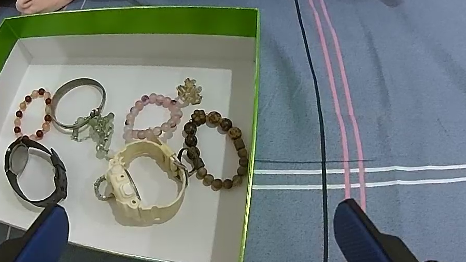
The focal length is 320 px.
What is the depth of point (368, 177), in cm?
24.8
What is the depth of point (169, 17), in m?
0.275
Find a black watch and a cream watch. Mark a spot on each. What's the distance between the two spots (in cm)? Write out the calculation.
Black watch: pixel (19, 151), depth ≈ 27.1 cm
Cream watch: pixel (120, 188), depth ≈ 22.1 cm
Difference in the image plane ≈ 11.9 cm
Depth difference = 27.1 − 22.1 = 5.0 cm
Total distance = √(difference in the image plane² + depth difference²) = √(11.9² + 5.0²) = 12.9 cm
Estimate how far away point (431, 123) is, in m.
0.263
